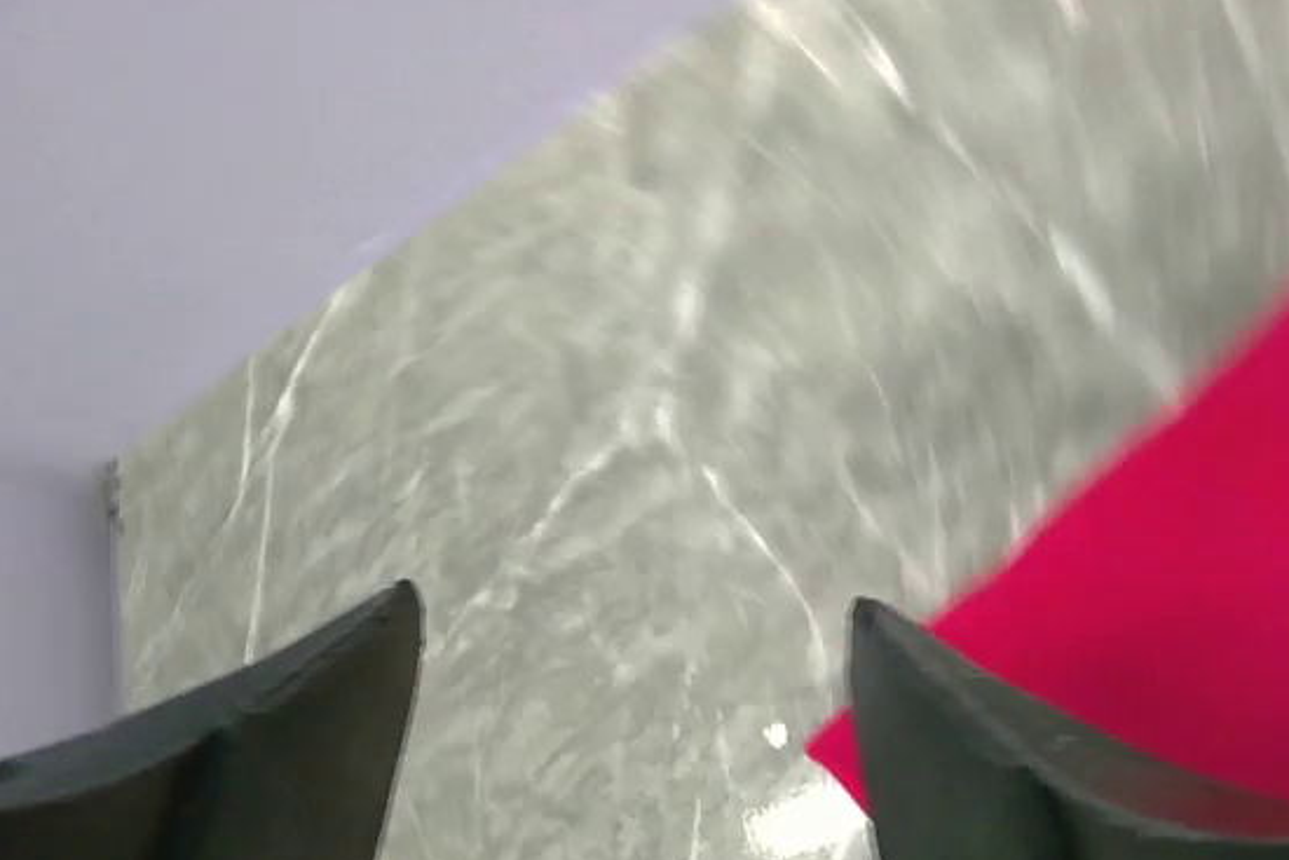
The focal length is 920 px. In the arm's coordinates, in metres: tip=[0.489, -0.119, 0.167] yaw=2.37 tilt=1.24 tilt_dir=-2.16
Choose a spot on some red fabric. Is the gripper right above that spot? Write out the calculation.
Red fabric: at (1217, 605)
Spot straight below the gripper: (884, 702)
Offset right in the picture ≈ 0.089 m
Offset up in the picture ≈ 0.020 m
Picture right, in the arm's axes = (cos(yaw), sin(yaw)) = (cos(2.37), sin(2.37)) = (-0.717, 0.697)
Picture up, in the arm's axes = (-sin(yaw), cos(yaw)) = (-0.697, -0.717)
Move = offset right * picture right + offset up * picture up = 0.089 * (-0.717, 0.697) + 0.020 * (-0.697, -0.717) = (-0.078, 0.048) m
Goal = tip + move = (0.489, -0.119) + (-0.078, 0.048) = (0.411, -0.071) m
Distance to move = sqrt((-0.078)^2 + 0.048^2) = 0.092 m
Lined up (within 0.02 m)? 0.092 >= 0.02, so no
